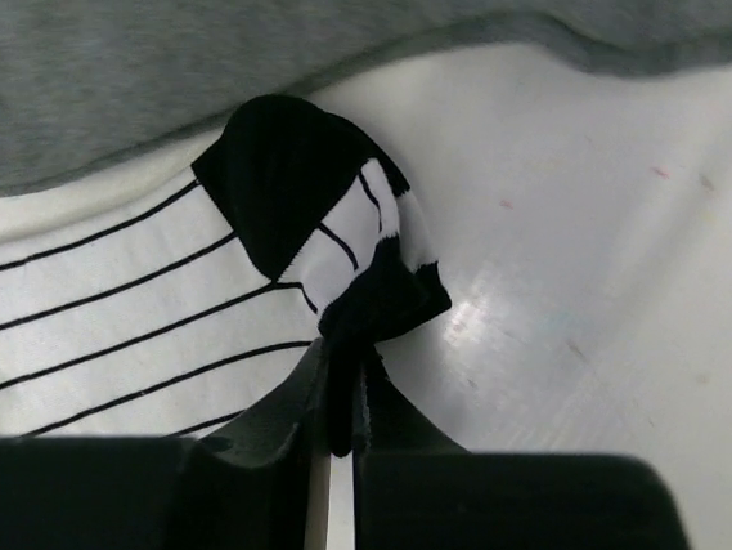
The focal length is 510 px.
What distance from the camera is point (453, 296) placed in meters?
0.15

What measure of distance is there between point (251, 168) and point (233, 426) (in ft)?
0.24

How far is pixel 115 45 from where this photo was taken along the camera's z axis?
0.13m

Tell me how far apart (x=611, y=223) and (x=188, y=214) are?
12.3 cm

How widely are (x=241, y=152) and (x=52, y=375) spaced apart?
9.8cm

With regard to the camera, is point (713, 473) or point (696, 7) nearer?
point (696, 7)

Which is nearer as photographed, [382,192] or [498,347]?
[382,192]

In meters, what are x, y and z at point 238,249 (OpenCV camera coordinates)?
(-0.038, -0.008, 0.150)

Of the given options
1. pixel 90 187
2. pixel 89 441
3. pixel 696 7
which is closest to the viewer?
pixel 89 441

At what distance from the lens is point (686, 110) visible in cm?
13.7

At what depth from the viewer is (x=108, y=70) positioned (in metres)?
0.13

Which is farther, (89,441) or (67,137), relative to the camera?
(67,137)

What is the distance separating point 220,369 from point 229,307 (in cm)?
2.0

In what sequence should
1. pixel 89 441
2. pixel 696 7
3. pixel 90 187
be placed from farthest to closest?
pixel 90 187 > pixel 696 7 > pixel 89 441

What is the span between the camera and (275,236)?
0.447ft

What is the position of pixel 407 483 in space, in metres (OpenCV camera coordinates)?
(0.003, 0.013, 0.032)

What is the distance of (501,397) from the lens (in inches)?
6.11

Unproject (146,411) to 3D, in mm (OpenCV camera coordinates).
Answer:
(-71, 44, 161)

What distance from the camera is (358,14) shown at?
0.430 ft

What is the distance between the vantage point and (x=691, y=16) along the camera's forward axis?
0.12 m

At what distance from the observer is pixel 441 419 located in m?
0.16

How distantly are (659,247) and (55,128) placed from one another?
16.9 centimetres

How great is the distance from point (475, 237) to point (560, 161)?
31 millimetres
